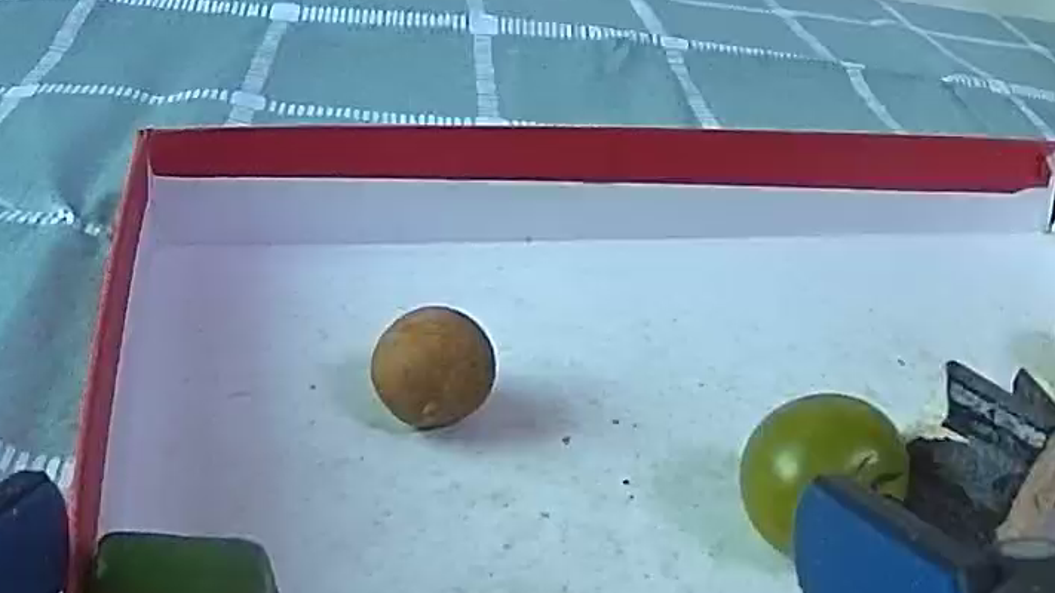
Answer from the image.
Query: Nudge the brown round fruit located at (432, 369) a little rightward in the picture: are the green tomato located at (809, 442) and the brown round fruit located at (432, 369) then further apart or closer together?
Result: closer together
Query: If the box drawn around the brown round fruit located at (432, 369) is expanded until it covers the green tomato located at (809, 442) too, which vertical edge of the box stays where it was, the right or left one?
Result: left
